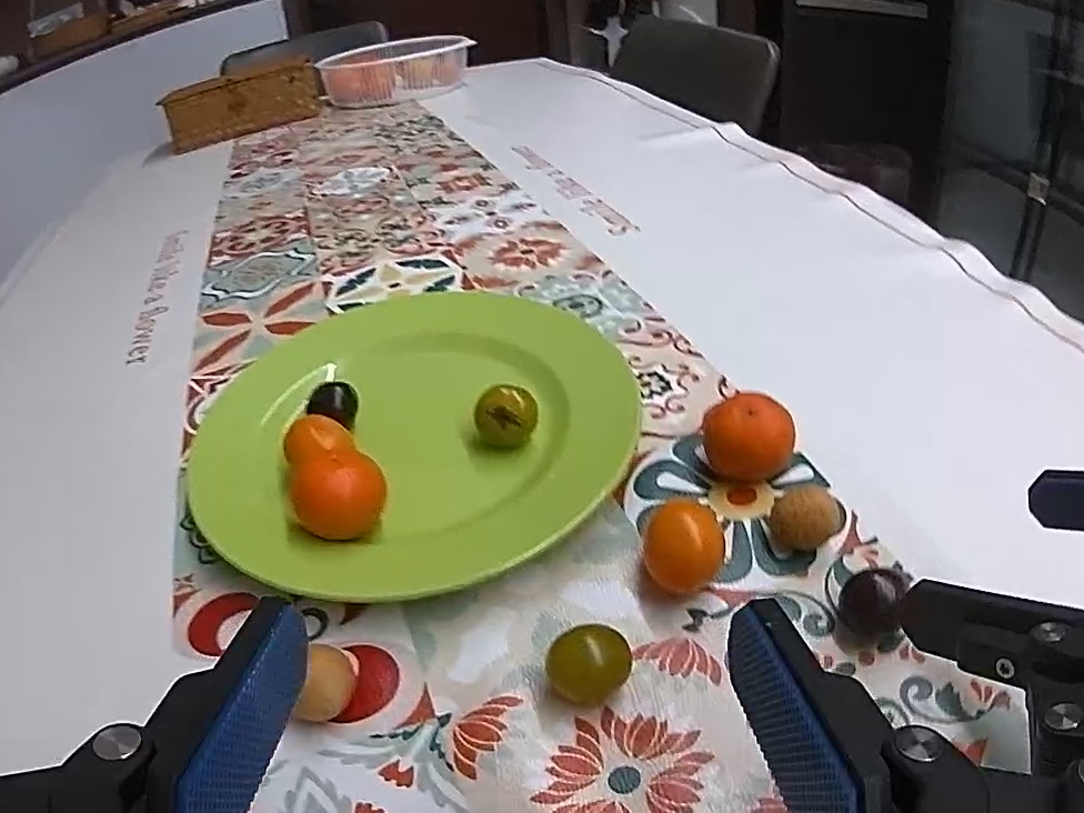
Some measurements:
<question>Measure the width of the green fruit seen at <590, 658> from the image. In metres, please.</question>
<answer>0.028m</answer>
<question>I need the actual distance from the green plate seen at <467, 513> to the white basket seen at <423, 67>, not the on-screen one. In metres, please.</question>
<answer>0.943m</answer>
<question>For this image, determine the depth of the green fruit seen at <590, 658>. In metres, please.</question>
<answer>0.209m</answer>
